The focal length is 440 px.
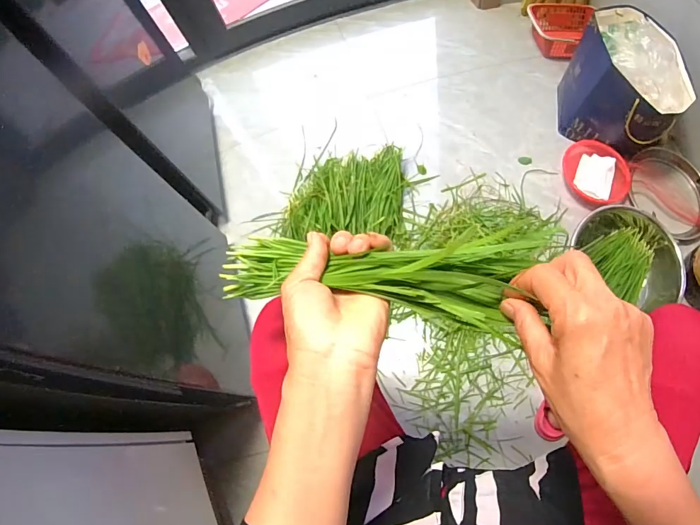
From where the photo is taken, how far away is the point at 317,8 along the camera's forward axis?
124.3 cm

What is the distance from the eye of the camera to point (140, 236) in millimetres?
1038

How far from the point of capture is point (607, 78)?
765mm

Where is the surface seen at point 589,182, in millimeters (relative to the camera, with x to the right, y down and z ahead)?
(555, -200, 904)

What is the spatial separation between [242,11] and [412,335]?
4.349ft

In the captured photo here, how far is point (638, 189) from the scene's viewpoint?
0.901 m

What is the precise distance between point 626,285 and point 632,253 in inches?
3.33

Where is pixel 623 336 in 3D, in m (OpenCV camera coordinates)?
(0.156, 0.040, 0.211)

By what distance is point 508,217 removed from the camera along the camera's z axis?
939mm

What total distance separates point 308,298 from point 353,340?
0.147ft

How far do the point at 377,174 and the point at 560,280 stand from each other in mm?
790

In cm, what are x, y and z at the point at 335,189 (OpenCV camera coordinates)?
(-3.3, -16.9, 99.5)

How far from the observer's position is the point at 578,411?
8.33 inches

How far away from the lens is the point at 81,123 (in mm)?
1129

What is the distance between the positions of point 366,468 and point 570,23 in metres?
1.373

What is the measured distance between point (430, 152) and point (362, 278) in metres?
0.804

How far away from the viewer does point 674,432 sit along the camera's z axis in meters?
0.350

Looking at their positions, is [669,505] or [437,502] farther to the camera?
[437,502]

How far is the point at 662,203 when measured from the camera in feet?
2.872
